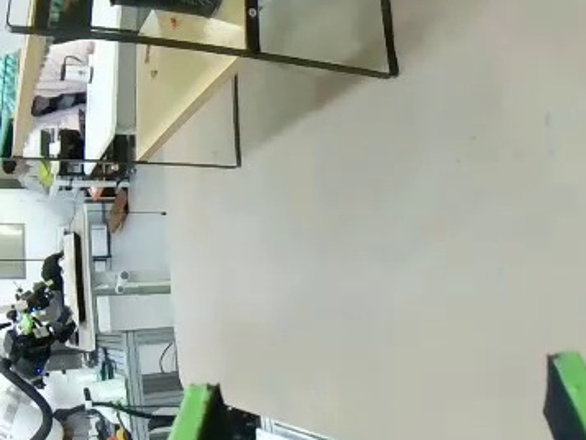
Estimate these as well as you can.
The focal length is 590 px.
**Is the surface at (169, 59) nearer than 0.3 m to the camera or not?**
No.

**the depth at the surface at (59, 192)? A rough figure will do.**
5.78 m.

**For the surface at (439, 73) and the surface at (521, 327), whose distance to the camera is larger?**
The surface at (439, 73).

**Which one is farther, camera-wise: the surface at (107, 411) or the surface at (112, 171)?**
The surface at (112, 171).

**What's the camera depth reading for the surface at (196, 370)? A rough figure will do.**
1.12 m.

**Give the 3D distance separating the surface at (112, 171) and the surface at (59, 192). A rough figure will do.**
0.92 m.

